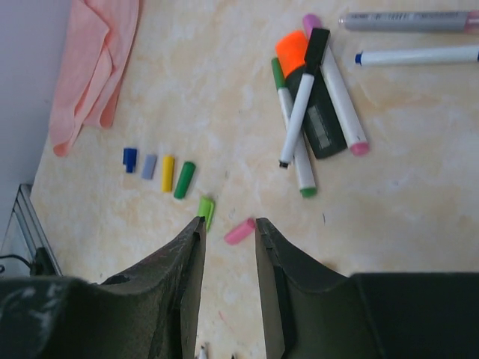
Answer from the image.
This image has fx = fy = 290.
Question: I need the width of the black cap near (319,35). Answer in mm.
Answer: Probably around 13 mm.

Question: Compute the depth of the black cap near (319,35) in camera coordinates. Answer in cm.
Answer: Depth: 20.9 cm.

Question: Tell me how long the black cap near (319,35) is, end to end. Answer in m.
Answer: around 0.032 m

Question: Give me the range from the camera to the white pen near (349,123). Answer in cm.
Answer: Depth: 20.6 cm.

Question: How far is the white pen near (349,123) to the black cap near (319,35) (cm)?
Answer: That's roughly 6.7 cm.

